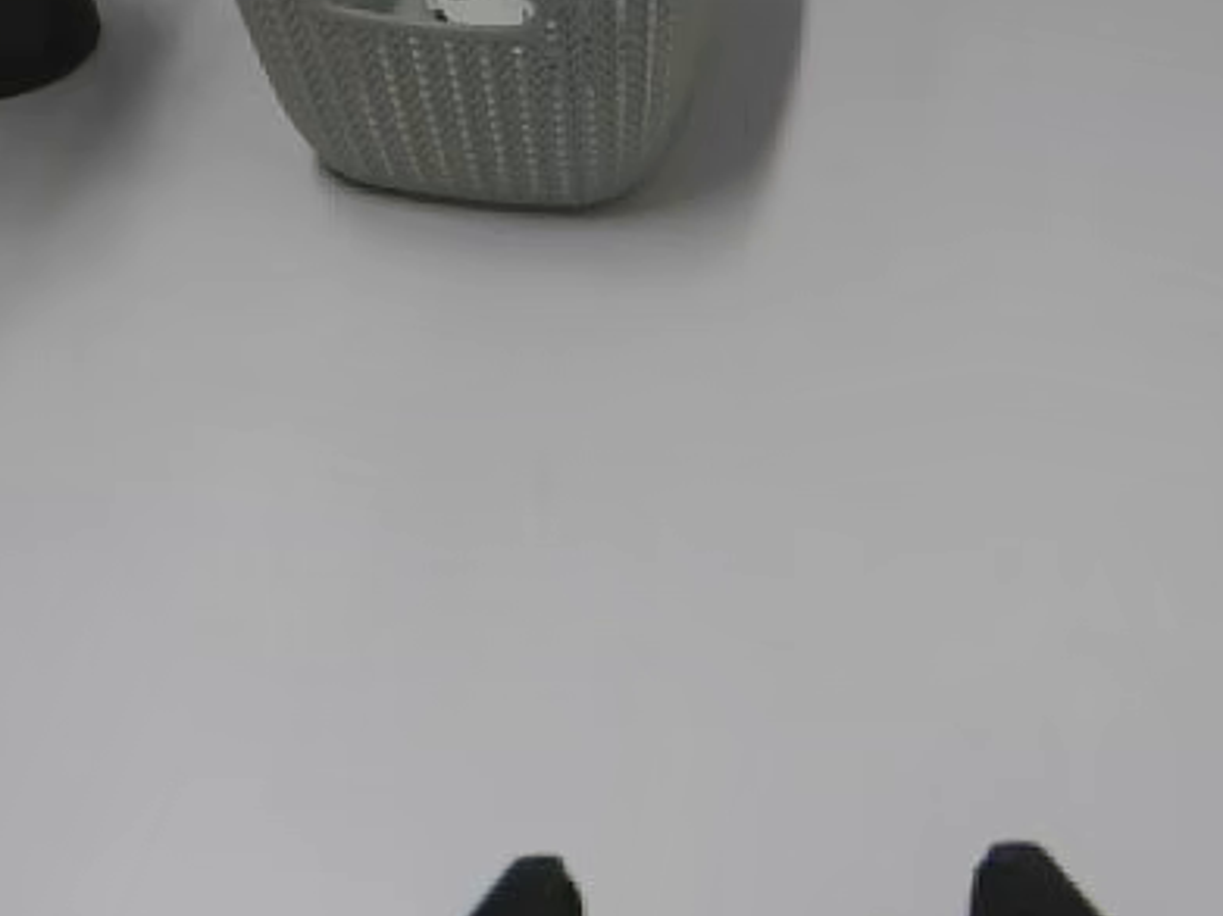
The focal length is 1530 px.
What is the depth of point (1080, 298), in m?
0.512
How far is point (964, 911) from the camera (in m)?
0.372
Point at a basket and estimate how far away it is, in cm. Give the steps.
Position in the image: (548, 107)
Opposite edges: (270, 78), (692, 78)
Size in the image = 692 - 270 = 422 px
Real size ≈ 13.5 cm
Depth = focal length · real size / size in the image = 1530 · 13.5 / 422 = 48.9 cm
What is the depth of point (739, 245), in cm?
52.0
